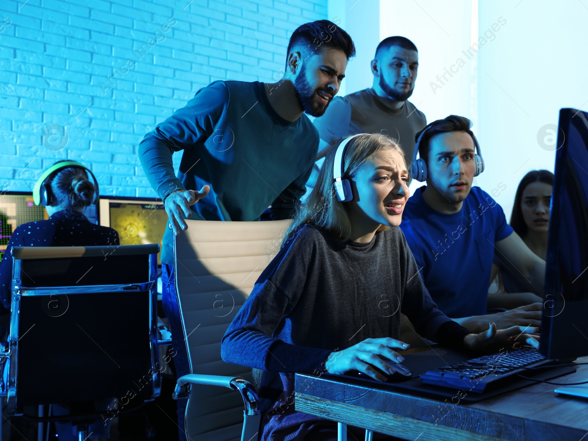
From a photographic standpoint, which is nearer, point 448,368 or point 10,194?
point 448,368

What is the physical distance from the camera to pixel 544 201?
204cm

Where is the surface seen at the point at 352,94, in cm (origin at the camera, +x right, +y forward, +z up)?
(29, 258, 64)

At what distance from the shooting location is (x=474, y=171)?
1666 mm

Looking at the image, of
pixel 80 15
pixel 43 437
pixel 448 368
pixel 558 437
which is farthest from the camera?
pixel 80 15

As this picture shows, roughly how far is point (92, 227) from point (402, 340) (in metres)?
1.45

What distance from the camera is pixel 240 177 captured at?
6.19ft

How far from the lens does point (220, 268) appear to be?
142 centimetres

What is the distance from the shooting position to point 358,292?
1.20m

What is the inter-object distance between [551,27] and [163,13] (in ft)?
7.65

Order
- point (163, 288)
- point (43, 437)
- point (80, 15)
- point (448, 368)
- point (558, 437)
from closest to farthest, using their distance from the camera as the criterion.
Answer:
point (558, 437) < point (448, 368) < point (163, 288) < point (43, 437) < point (80, 15)

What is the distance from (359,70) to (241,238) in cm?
248

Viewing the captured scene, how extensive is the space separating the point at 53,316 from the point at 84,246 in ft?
0.82

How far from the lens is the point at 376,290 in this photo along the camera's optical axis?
1.23 m

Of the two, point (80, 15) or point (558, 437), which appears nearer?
point (558, 437)

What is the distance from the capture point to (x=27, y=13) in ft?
8.86

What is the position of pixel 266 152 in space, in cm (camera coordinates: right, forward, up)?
(-10, 195, 26)

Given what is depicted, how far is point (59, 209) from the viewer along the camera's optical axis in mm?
2245

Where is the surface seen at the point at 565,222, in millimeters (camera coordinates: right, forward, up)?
(343, 644, -3)

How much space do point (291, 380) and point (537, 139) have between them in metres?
2.73

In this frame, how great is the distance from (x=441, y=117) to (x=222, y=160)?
2.29 meters

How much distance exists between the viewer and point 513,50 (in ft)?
10.7

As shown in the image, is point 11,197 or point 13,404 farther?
point 11,197
